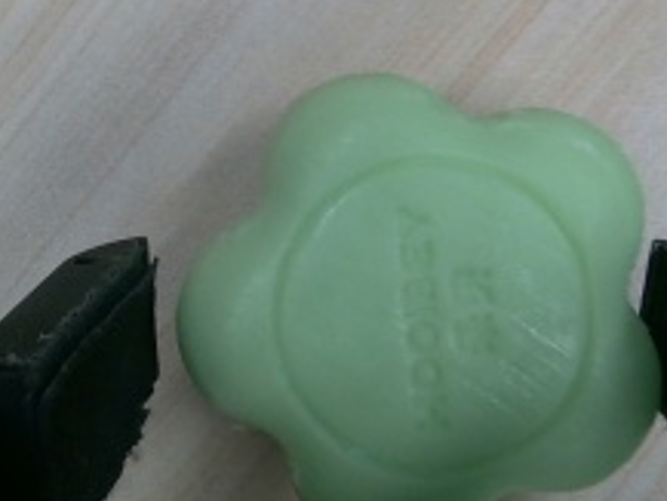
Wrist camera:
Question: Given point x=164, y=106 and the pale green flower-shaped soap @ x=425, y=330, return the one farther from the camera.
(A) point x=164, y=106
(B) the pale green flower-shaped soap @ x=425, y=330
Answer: A

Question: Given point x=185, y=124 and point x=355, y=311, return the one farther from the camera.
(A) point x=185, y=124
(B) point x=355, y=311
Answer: A

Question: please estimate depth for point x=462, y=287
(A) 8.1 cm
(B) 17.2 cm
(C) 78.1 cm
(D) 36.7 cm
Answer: A

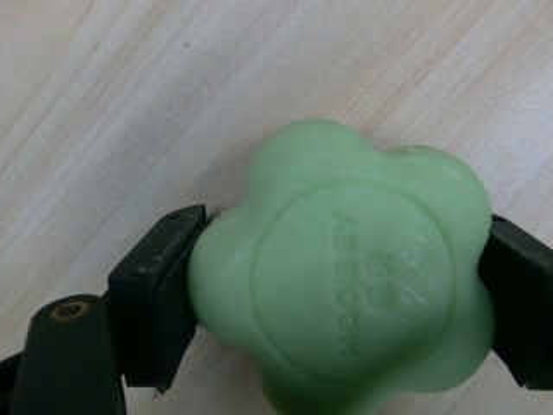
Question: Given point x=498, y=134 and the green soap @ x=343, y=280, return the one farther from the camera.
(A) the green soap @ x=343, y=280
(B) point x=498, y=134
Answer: B

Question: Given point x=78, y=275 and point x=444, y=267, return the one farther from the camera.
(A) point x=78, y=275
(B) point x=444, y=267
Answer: A

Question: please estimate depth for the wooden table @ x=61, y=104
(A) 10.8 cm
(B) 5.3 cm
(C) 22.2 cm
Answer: A

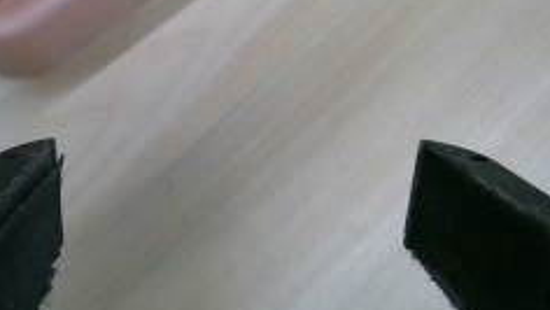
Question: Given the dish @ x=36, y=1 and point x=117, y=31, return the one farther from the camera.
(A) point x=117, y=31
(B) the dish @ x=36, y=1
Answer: A

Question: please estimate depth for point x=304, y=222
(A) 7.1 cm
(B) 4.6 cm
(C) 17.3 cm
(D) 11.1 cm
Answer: C

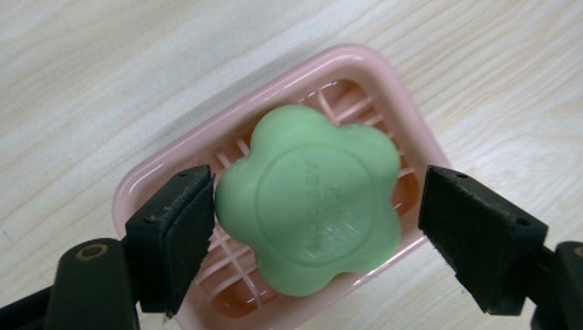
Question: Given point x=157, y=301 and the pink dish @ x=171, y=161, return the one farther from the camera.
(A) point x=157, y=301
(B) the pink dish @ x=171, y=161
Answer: B

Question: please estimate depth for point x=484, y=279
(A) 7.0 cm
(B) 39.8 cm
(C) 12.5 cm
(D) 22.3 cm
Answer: A

